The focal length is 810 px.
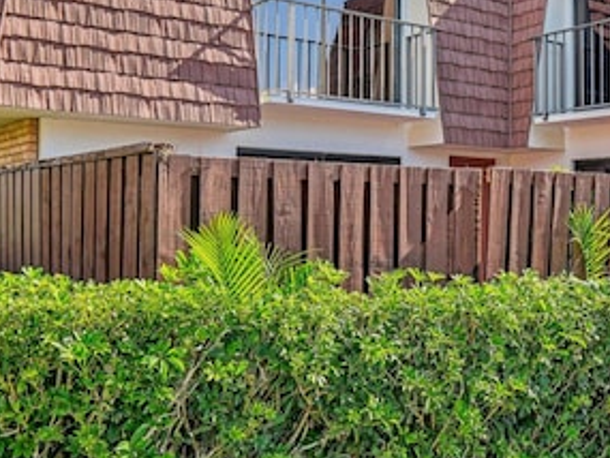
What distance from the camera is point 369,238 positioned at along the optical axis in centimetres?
472

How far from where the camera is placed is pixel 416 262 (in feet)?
16.0

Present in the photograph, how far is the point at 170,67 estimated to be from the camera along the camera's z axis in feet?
30.2

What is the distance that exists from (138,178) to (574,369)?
2.46 metres

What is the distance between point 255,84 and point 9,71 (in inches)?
106

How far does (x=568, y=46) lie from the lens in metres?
11.9

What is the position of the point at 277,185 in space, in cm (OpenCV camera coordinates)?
(-14, -24, 447)

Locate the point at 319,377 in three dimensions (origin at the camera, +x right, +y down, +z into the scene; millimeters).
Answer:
(72, 591, 3329)

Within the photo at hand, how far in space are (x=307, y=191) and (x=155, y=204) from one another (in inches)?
32.3

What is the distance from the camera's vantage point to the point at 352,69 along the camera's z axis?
37.4ft

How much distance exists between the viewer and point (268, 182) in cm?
446

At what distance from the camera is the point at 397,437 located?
140 inches

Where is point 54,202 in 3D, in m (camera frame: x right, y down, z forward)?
(-1.54, -0.18, 5.45)

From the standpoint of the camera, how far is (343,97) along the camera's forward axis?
36.5ft

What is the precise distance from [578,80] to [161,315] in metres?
10.1

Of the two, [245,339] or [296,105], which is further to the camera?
[296,105]

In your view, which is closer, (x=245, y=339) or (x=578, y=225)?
(x=245, y=339)

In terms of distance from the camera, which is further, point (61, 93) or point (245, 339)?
point (61, 93)

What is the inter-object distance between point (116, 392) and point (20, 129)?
6.99m

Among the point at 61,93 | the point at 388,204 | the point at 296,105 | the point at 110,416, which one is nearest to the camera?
the point at 110,416

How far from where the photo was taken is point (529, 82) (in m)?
12.0

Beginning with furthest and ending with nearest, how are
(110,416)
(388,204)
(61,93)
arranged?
(61,93), (388,204), (110,416)

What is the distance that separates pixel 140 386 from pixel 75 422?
0.24 meters
